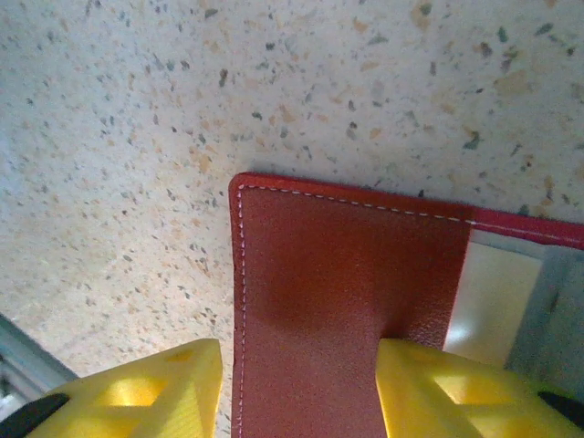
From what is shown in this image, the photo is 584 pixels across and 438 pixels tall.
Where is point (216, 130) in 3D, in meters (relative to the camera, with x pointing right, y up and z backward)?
(-0.020, 0.024, -0.095)

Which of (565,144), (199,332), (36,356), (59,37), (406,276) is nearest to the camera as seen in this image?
(565,144)

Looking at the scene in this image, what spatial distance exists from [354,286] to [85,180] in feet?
0.344

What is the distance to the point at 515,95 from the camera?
63 millimetres

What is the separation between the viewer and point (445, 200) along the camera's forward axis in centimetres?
7.5

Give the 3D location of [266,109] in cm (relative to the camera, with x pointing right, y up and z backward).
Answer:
(-0.6, 2.7, -8.6)

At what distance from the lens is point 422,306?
0.084 m

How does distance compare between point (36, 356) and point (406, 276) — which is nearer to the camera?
point (406, 276)

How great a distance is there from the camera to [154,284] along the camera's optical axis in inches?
5.27

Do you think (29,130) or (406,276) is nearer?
(406,276)

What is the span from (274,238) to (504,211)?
0.054 m

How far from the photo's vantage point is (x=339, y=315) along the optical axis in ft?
0.310

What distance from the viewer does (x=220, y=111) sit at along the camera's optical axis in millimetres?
92

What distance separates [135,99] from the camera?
0.104m

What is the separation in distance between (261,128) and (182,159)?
30 mm

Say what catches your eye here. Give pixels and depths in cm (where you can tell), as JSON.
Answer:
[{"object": "card holder", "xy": [338, 292], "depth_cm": 9.2}, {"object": "grey-clear plastic sleeve", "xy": [497, 301]}]

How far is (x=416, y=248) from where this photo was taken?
80mm
